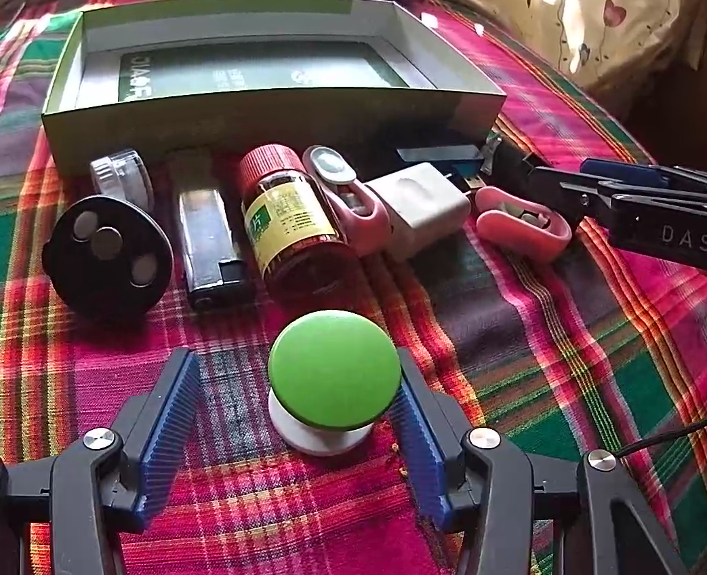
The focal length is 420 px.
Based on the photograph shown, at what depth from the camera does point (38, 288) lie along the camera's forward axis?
122 millimetres

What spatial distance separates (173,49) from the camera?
0.233 m

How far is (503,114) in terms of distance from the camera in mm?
275

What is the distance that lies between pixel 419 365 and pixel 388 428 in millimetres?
26

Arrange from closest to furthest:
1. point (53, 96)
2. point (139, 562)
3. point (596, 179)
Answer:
point (139, 562), point (53, 96), point (596, 179)

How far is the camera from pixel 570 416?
0.146 m

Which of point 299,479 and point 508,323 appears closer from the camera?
point 299,479

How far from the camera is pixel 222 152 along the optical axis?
17.6 centimetres

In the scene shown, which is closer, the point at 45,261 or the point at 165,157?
the point at 45,261

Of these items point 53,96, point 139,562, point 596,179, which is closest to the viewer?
point 139,562

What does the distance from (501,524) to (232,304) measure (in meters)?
0.109

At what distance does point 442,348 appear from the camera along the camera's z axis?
0.149 m

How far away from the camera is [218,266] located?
0.449 ft

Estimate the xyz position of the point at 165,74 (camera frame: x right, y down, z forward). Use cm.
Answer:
(-11.2, -13.0, 21.2)

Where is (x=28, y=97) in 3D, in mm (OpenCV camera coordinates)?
(-199, -116, 180)

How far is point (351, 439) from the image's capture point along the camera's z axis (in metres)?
0.122

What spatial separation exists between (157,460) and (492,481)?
66 mm

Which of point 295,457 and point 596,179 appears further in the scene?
point 596,179

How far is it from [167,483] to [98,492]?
2.2 cm

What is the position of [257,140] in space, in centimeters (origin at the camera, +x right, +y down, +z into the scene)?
(-4.3, -6.8, 18.0)

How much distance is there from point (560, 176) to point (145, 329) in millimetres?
198

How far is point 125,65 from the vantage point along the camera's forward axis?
8.34 inches

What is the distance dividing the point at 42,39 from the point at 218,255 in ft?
0.907
